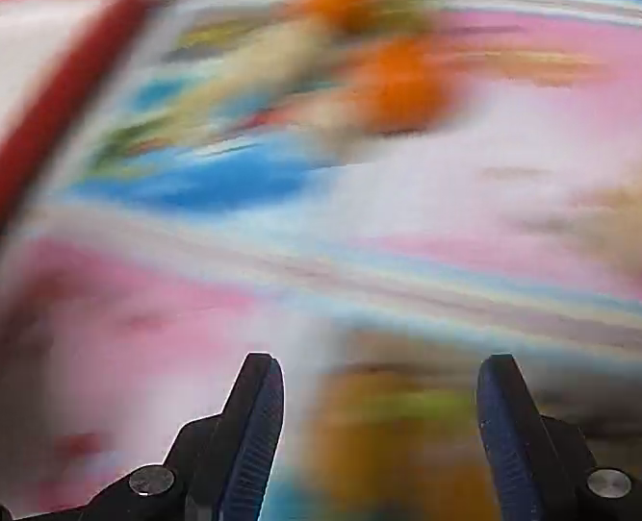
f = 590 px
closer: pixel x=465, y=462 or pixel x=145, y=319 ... pixel x=465, y=462
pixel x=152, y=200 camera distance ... 22.9 cm
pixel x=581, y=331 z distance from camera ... 15.7 cm
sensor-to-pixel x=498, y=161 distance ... 19.3 cm
